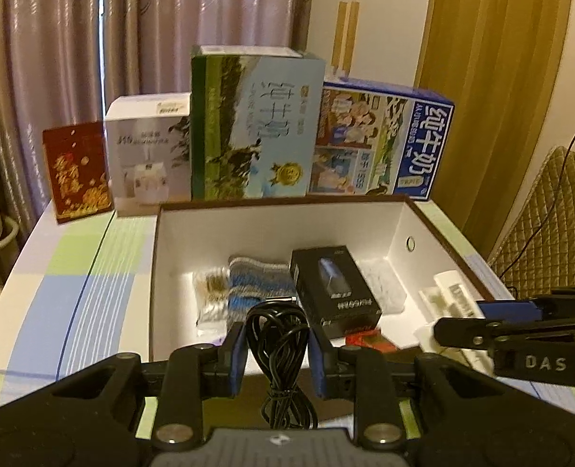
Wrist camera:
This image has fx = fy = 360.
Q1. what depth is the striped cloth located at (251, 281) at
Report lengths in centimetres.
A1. 43.3 centimetres, roughly.

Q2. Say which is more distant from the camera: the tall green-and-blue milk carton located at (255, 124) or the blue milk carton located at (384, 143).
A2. The blue milk carton is the more distant one.

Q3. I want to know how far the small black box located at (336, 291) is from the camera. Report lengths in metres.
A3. Somewhere near 0.423 metres.

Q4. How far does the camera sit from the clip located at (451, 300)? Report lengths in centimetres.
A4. The camera is 22.0 centimetres from the clip located at (451, 300).

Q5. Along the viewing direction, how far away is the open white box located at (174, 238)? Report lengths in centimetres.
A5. Somewhere near 44.3 centimetres.

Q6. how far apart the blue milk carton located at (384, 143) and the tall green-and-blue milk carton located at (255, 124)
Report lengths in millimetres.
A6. I get 257 millimetres.

